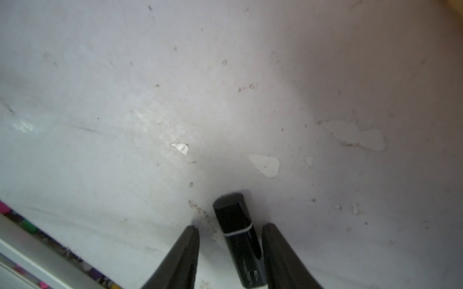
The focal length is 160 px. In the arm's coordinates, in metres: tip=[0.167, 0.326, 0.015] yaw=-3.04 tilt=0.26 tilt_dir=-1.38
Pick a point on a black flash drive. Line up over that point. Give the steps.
Black flash drive: at (239, 237)
Spot straight below the gripper: (229, 234)
Gap right in the image ~ 0.005 m
Gap up in the image ~ 0.004 m
Image right, in the arm's axes = (cos(yaw), sin(yaw)) = (cos(-3.04), sin(-3.04)) = (-0.995, -0.101)
Image up, in the arm's axes = (-sin(yaw), cos(yaw)) = (0.101, -0.995)
Move = gap right * image right + gap up * image up = 0.005 * (-0.995, -0.101) + 0.004 * (0.101, -0.995) = (-0.005, -0.004) m
Target = tip + move = (0.167, 0.326) + (-0.005, -0.004) = (0.162, 0.322) m
Length of the move = sqrt((-0.005)**2 + (-0.004)**2) = 0.006 m
Lined up already (within 0.02 m)? 0.006 < 0.02, so yes
